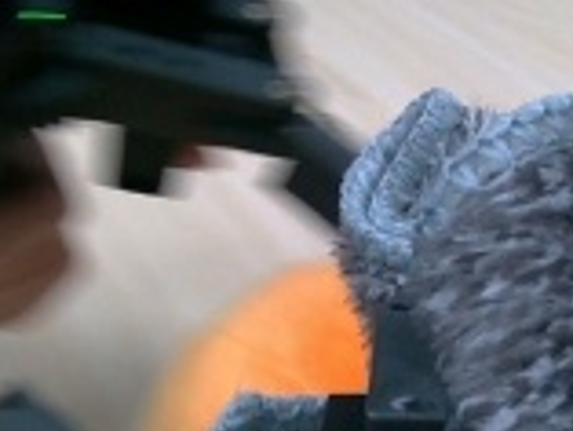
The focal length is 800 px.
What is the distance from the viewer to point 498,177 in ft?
0.27

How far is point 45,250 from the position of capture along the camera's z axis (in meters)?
0.22

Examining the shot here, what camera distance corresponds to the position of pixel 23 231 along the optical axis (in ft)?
0.70

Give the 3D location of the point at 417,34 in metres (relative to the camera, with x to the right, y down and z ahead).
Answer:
(0.082, -0.110, 0.492)

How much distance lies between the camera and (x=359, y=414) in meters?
0.09

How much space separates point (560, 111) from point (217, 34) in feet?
0.40

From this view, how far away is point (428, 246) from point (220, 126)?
0.10 meters

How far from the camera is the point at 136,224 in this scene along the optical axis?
1.205 ft

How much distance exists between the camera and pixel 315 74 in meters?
0.46

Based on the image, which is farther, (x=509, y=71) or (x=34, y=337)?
(x=509, y=71)

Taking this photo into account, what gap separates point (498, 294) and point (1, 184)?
15.9cm

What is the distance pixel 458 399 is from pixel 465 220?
0.063ft

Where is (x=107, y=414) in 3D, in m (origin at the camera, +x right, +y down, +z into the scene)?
(-0.060, 0.068, 0.279)

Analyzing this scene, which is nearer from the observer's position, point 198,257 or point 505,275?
point 505,275

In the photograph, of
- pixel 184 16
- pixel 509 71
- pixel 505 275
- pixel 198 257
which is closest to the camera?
pixel 505 275

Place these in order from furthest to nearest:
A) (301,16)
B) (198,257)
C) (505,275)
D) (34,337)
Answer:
(301,16) → (198,257) → (34,337) → (505,275)

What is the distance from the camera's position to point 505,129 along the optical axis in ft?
0.29

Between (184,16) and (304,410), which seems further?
(184,16)

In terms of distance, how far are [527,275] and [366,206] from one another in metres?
0.03

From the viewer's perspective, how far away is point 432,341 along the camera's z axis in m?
0.08

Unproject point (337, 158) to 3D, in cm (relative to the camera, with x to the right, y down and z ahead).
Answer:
(1.2, -1.2, 17.8)

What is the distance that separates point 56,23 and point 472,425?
0.13 meters

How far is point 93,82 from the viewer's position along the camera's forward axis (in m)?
0.17
